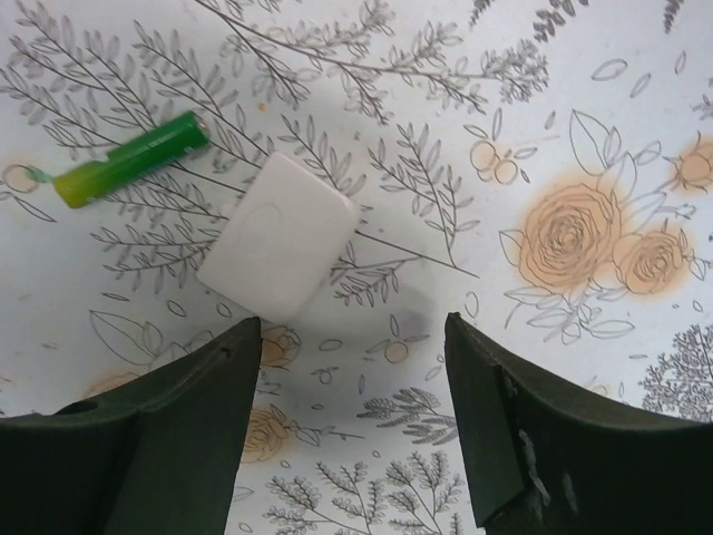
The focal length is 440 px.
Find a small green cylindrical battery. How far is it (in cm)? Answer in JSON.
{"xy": [182, 136], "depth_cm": 12.0}
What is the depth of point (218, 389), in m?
0.104
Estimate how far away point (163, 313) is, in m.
0.145
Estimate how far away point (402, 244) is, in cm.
15.1
